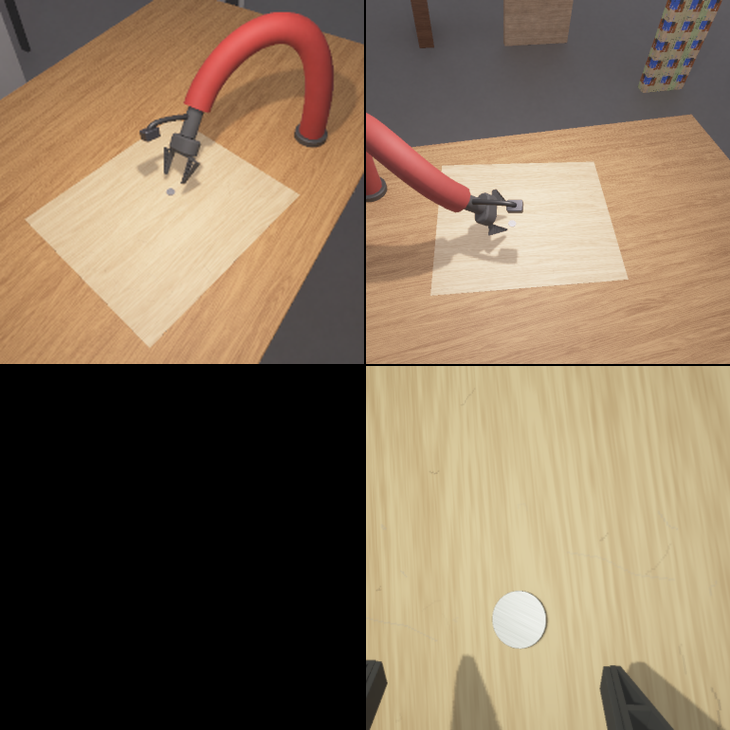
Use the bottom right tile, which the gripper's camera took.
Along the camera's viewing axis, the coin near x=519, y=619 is 15.5 centimetres out.
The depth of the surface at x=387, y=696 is 16.9 centimetres.
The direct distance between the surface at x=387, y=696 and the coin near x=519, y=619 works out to 7.3 centimetres.
